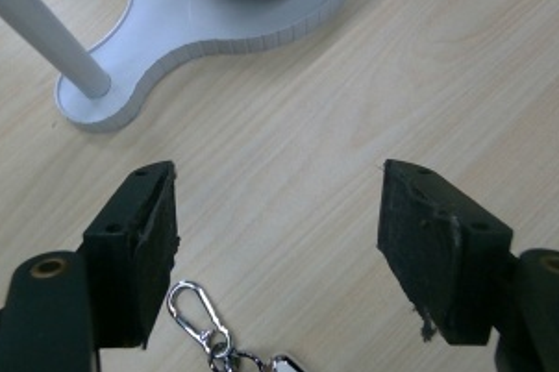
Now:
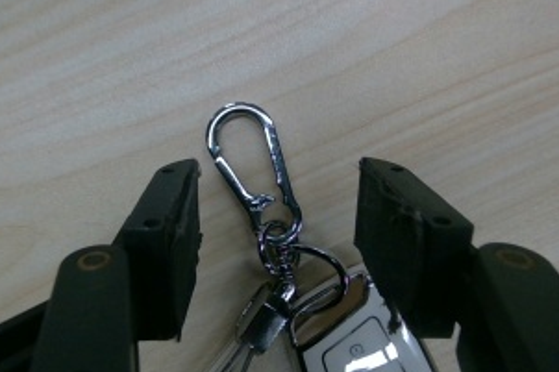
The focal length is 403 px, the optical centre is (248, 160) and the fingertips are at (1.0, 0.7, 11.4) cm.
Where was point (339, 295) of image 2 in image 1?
[262, 370]
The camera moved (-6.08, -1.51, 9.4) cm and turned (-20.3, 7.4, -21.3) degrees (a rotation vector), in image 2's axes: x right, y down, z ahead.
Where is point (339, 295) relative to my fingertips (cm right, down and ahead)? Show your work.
In image 1: (262, 370)
Lens distortion: small
Without the rotation = (262, 370) rotated by (20.3, -7.4, 21.3) degrees = (166, 198)
Shift in x = 166 - 339 = -173 px
Pixels from centre = 166 - 248 = -82 px
Depth = (focal length · move right - pixels from centre · move ahead) / shift = (403 · (-6.08) - (-82) · 9.4) / (-173) = (-2450.24 - (-770.8)) / (-173) = -1679.44 / (-173) = 9.7 cm
Right of the camera = (x - centre x) · depth / focal length = (339 - 248) · 9.7 / 403 = 2.2 cm
Down from the camera = (y - centre y) · depth / focal length = (295 - 160) · 9.7 / 403 = 3.2 cm
From the fingertips = (right, down, depth) - fingertips = (2.2, 3.2, 9.7) - (1.0, 0.7, 11.4) = (1.2, 2.5, -1.7) cm
Between the fingers? no
